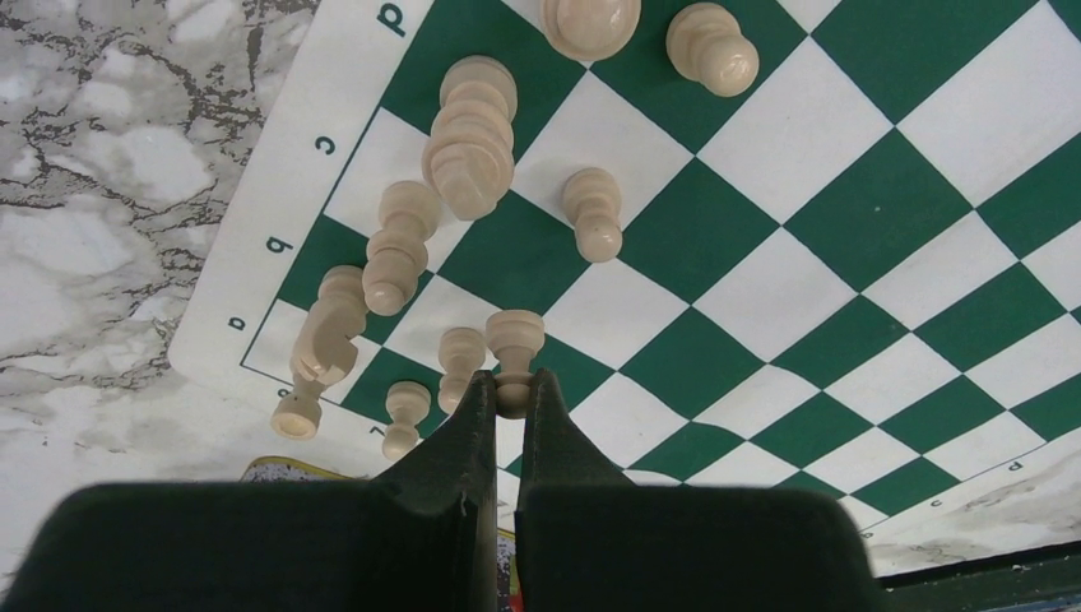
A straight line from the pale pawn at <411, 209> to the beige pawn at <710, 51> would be 8.1 centimetres long.
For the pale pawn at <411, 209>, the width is 1.4 centimetres.
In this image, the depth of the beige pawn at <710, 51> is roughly 10.9 centimetres.
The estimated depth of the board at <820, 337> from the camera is 19.0 centimetres.
